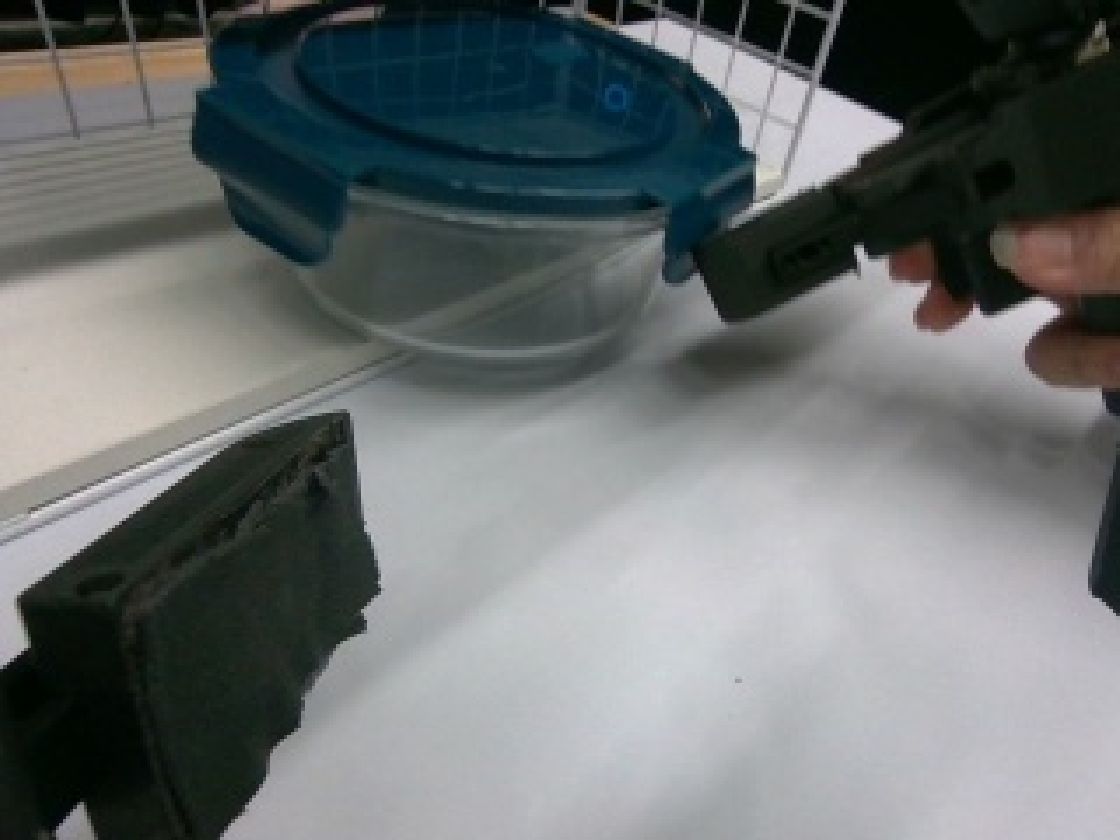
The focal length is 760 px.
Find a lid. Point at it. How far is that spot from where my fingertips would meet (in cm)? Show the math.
Where the fingertips would meet: pixel (727, 463), depth ≈ 11.2 cm
Lid: pixel (484, 106), depth ≈ 25.4 cm
Forward = object depth − fingertip depth = 25.4 − 11.2 = 14.2 cm
Right of the fingertips ≈ -6.8 cm
Down from the fingertips ≈ -11.1 cm
Total distance = √(forward² + right² + down²) = √(14.2² + (-6.8)² + (-11.1)²) = 19.3 cm
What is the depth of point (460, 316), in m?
0.217
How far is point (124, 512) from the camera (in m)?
0.183
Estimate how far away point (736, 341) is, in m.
0.290
